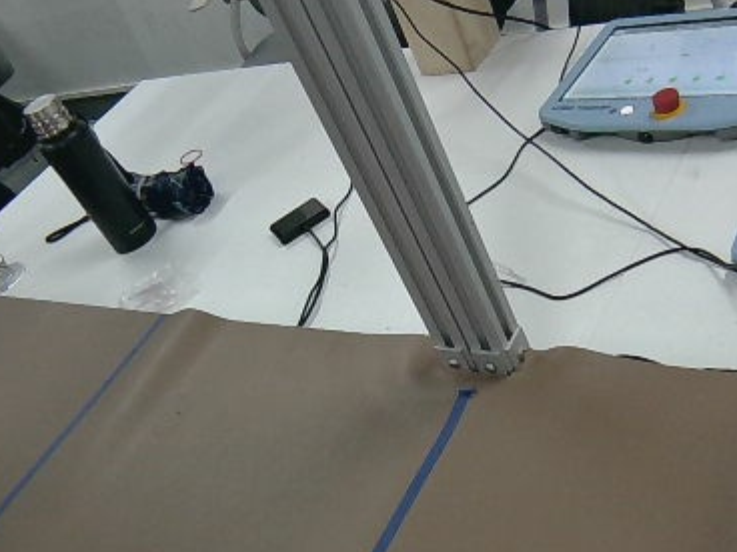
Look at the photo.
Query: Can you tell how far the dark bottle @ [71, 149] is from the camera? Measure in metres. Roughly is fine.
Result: 1.2 m
